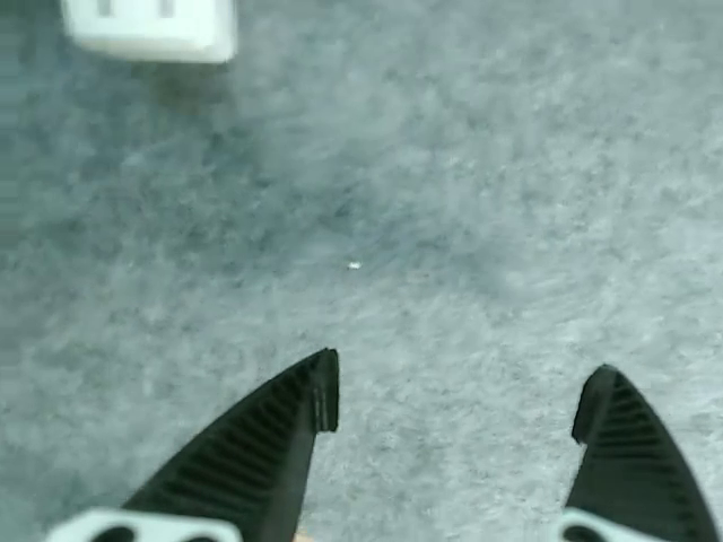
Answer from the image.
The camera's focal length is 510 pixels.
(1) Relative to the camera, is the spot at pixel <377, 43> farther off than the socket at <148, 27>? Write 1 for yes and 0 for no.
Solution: 1
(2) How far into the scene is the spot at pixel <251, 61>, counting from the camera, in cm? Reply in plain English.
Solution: The range from the camera to the spot at pixel <251, 61> is 12.3 centimetres.
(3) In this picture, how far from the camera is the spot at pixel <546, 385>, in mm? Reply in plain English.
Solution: Along the camera's viewing axis, the spot at pixel <546, 385> is 159 millimetres out.
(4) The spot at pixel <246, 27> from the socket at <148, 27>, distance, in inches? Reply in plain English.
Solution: The spot at pixel <246, 27> and the socket at <148, 27> sit about 1.0 inches from each other.
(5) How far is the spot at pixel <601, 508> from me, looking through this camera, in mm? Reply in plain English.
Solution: In camera coordinates, the spot at pixel <601, 508> has a depth of 79 millimetres.
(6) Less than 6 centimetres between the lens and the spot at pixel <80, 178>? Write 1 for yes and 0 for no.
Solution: 0
